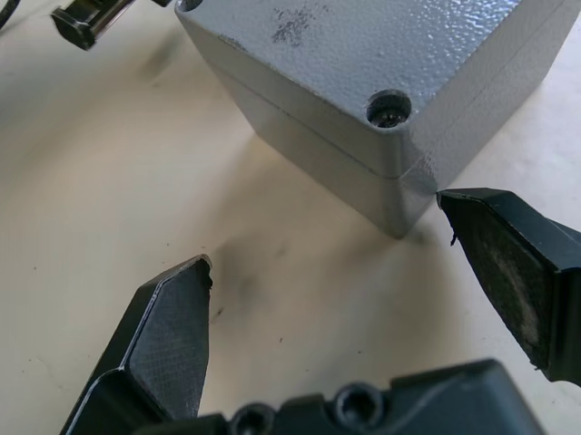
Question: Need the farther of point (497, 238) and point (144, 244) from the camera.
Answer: point (144, 244)

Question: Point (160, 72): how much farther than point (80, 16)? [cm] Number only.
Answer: 2.5

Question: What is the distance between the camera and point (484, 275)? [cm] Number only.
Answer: 8.3

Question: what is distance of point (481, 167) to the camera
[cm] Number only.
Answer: 11.2

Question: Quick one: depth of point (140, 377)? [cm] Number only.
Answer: 6.5

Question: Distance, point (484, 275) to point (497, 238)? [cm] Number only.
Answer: 1.4

